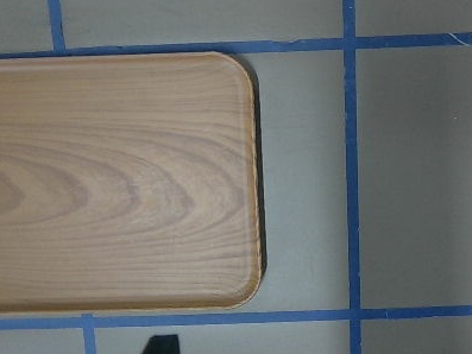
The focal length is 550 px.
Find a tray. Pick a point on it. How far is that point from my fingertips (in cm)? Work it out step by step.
Where the fingertips would meet: pixel (344, 346), depth ~ 16.0 cm
Tray: pixel (88, 183), depth ~ 48.1 cm
Forward = object depth - fingertip depth = 48.1 - 16.0 = 32.1 cm
Right of the fingertips ~ -19.8 cm
Down from the fingertips ~ -2.8 cm
Distance = sqrt(forward**2 + right**2 + down**2) = sqrt(32.1**2 + (-19.8)**2 + (-2.8)**2) = 37.8 cm
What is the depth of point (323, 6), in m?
0.456
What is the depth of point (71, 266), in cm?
49.3
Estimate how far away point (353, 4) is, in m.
0.456
